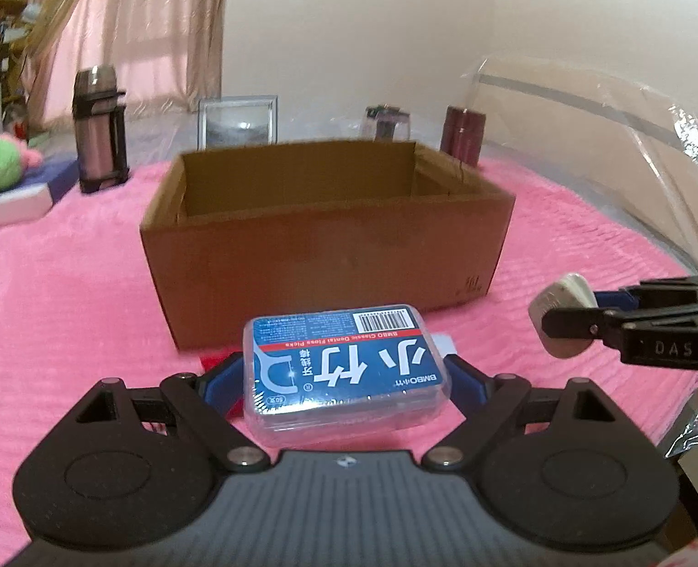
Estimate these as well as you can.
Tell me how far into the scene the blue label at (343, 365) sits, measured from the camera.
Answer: Looks like 130 millimetres.
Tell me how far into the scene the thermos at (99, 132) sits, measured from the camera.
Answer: Looks like 539 millimetres.
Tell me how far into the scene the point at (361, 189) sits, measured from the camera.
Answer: Looks like 484 millimetres.
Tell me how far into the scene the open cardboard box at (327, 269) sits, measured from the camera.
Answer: Looks like 279 millimetres.
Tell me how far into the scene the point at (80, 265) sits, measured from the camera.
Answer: Looks like 372 millimetres.
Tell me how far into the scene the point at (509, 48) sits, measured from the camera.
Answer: Looks like 1259 millimetres.
